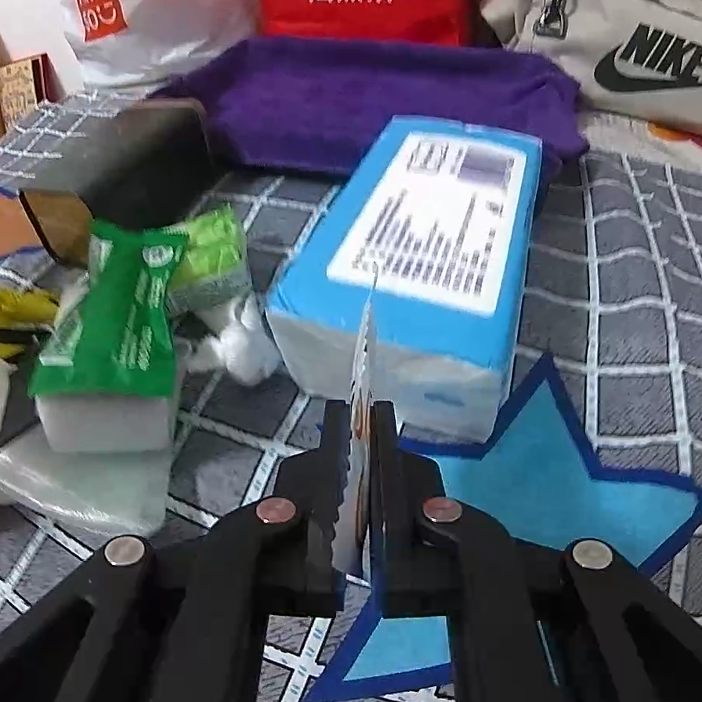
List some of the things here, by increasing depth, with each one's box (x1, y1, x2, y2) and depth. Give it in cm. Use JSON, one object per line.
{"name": "green snack bag", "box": [29, 222, 187, 398], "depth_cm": 16.5}
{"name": "blue tissue pack", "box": [267, 117, 541, 441], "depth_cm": 19.9}
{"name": "green snack bag", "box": [165, 206, 251, 317], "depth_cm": 22.9}
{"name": "purple cloth", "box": [155, 36, 587, 176], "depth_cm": 41.0}

